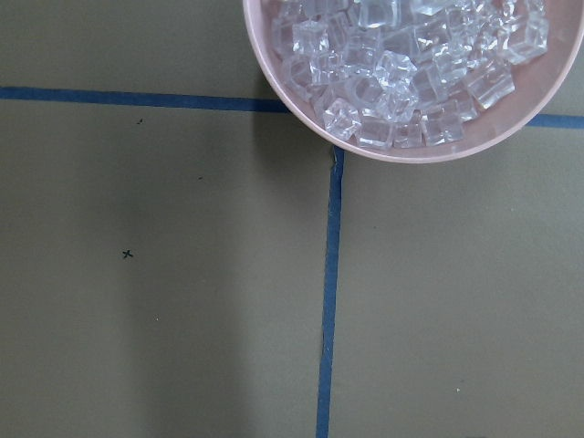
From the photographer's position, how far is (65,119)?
33.7 cm

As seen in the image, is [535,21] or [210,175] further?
[210,175]

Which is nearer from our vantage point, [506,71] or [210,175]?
[506,71]

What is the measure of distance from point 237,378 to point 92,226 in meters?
0.17

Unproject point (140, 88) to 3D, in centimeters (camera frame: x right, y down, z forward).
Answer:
(-12.2, -10.3, 33.6)

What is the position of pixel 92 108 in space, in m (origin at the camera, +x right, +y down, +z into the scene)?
(-0.160, -0.087, 0.336)

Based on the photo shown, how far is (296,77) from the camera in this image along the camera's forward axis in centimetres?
28.2

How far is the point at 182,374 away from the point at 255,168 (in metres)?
0.18

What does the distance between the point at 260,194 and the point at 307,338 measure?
12.6cm

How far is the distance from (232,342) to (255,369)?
30 mm

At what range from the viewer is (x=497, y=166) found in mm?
343

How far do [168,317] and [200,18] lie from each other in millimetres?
242

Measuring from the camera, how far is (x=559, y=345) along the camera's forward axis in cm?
35.4

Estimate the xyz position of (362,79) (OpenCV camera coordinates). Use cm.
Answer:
(4.6, -9.2, 28.1)

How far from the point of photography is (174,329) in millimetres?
349

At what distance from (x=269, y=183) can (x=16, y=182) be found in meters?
0.20

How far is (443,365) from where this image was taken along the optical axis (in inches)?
13.91

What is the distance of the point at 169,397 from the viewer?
0.35 meters

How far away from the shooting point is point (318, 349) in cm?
35.1

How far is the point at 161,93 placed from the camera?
0.34 metres
